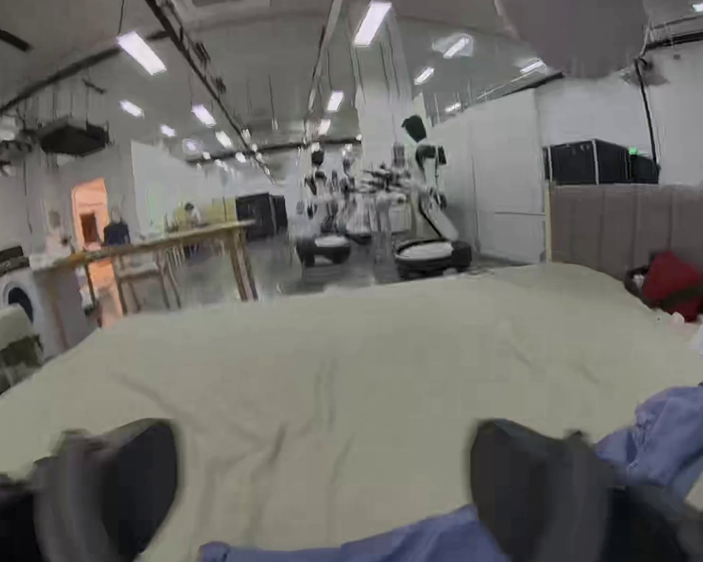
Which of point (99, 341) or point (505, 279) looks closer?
point (99, 341)

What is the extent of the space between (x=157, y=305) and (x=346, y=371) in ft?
10.90

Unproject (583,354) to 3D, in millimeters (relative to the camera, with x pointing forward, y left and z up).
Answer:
(505, -486, -149)

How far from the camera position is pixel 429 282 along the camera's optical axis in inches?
46.15

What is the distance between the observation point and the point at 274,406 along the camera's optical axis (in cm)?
48.2

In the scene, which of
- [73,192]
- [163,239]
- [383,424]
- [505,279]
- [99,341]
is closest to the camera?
[383,424]

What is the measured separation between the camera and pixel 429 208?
267.7 cm

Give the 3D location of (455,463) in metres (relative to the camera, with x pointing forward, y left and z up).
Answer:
(0.325, -0.134, -0.227)

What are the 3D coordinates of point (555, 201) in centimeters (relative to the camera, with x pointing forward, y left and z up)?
(116.3, -93.7, 35.7)

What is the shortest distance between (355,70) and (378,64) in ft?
1.63

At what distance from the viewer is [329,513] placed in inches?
10.69

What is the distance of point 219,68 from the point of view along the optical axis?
20.308 ft

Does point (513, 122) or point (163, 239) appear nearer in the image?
point (163, 239)

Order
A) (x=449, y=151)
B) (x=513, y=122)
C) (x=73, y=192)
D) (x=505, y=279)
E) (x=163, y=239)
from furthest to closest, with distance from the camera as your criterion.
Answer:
(x=73, y=192) → (x=449, y=151) → (x=513, y=122) → (x=163, y=239) → (x=505, y=279)

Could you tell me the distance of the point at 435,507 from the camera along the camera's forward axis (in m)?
0.27

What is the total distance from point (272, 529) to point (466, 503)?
21.2cm

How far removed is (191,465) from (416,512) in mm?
303

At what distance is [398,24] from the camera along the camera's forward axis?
5.33m

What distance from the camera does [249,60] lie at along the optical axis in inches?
240.03

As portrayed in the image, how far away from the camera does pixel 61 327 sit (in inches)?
64.20

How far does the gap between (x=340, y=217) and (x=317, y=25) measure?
4.63 meters

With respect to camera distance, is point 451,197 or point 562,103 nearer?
point 451,197

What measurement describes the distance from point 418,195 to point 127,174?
20.857 feet
